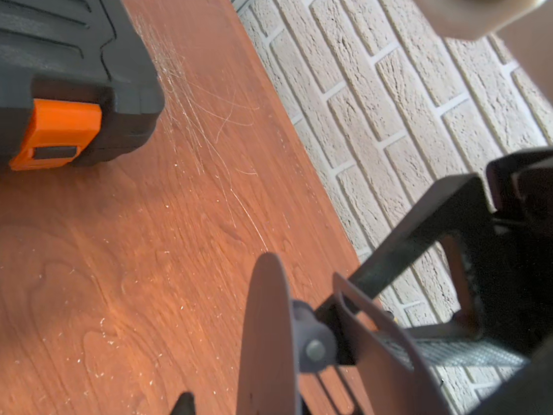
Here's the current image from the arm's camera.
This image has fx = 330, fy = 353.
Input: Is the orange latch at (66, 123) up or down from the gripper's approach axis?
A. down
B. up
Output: B
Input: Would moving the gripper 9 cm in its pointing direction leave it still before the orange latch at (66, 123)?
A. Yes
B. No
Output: A
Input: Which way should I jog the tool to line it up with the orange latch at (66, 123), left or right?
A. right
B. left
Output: B
